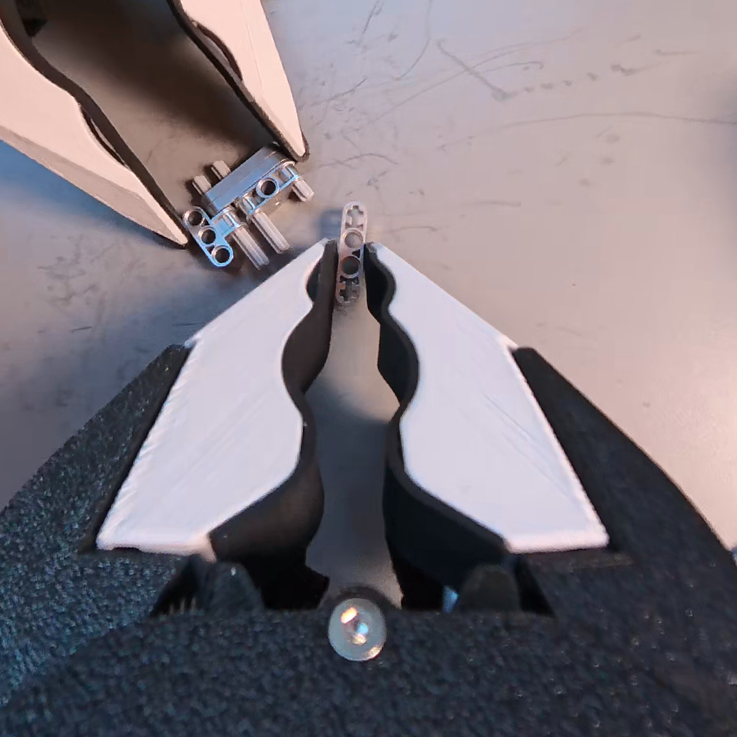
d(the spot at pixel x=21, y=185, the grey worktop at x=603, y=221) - 20 cm
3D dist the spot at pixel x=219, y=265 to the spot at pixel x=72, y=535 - 10 cm
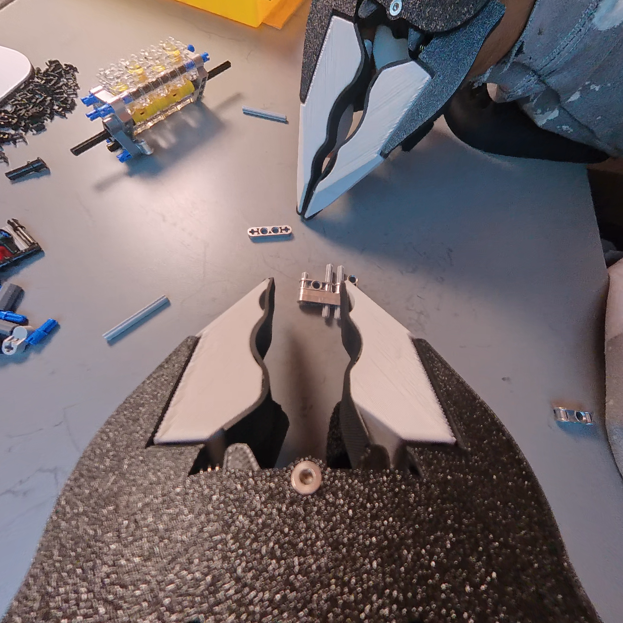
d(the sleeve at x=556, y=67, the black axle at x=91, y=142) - 33 cm
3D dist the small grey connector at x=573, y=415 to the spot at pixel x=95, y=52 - 48 cm
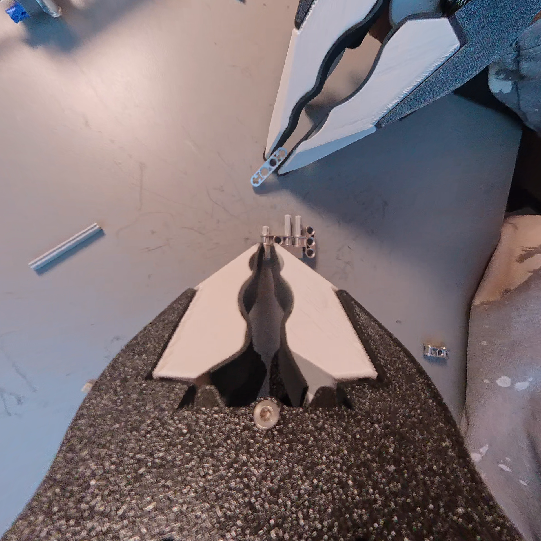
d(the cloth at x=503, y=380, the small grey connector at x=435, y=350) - 4 cm
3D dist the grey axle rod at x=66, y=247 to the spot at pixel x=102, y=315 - 4 cm
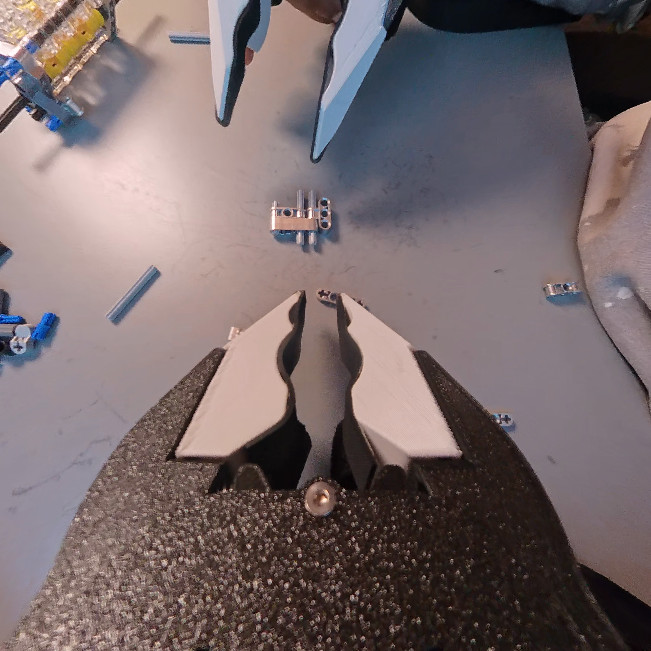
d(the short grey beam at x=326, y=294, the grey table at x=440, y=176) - 13 cm
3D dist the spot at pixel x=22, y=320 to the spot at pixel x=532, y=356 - 31 cm
